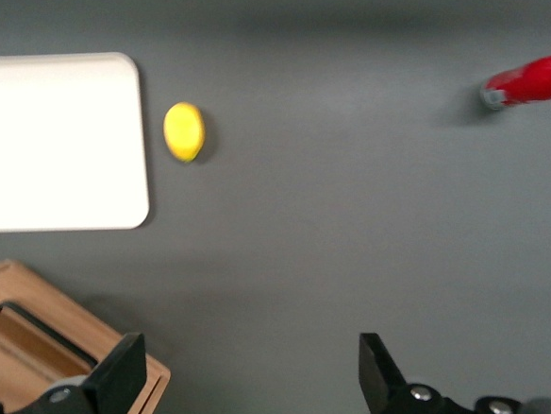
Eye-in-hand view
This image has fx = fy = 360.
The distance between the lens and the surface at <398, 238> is 0.594 metres.
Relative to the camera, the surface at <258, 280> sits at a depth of 0.609 metres.
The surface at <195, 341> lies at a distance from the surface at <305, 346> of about 0.191 metres.
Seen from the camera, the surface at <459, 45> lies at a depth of 0.549 metres.
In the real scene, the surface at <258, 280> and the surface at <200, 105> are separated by 0.297 metres, point to point.
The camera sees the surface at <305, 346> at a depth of 0.625 metres.
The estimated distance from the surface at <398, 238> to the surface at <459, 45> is 0.306 metres.
